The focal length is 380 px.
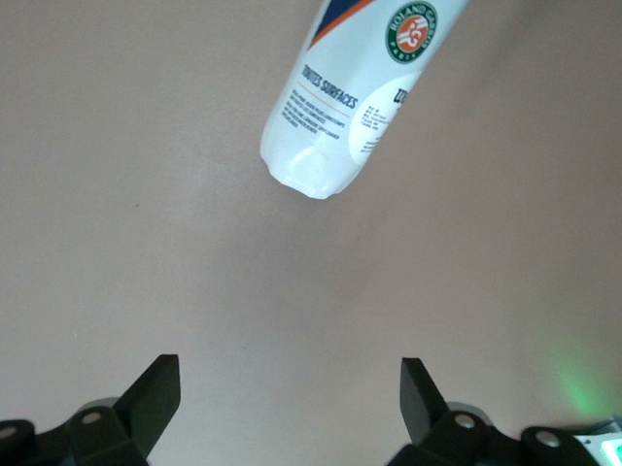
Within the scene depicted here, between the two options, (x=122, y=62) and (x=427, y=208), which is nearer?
(x=122, y=62)

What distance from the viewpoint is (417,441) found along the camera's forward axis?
0.122 metres

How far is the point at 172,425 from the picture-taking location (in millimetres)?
584

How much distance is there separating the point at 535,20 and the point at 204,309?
39.7cm

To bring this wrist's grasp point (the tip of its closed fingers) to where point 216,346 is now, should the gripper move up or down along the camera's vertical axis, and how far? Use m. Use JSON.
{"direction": "down", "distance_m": 0.073}

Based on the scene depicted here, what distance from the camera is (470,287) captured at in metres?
0.387

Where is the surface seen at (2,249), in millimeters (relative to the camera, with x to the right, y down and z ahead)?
(-328, 12, 393)

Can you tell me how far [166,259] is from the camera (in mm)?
390

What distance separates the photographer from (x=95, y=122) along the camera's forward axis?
30.9 cm

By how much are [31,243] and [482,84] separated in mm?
447

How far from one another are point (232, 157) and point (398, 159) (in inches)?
5.51

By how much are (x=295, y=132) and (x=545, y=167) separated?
8.45 inches

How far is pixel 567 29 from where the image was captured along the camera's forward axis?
252mm

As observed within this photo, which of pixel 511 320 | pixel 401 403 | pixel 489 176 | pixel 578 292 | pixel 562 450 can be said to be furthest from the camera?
pixel 511 320

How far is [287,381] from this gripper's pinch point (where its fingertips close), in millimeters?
358

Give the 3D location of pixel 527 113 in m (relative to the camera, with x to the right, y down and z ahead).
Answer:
(0.162, -0.095, 0.284)

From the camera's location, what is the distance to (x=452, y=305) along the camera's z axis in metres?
0.402

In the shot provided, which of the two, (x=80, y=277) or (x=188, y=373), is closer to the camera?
(x=80, y=277)

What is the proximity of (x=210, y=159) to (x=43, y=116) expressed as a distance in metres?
0.139

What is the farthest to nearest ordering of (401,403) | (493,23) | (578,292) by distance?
(578,292), (493,23), (401,403)

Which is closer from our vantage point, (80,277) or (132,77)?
(132,77)

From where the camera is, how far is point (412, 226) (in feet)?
1.144

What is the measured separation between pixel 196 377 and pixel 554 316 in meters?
0.442

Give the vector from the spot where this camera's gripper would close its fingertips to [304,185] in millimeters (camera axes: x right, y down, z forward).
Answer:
(4, -97, 90)

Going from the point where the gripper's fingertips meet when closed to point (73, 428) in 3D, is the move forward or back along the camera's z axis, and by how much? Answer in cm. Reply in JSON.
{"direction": "back", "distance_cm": 6.4}

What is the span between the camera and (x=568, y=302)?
391 mm

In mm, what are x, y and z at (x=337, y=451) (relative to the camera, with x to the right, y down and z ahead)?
(38, 345, 600)
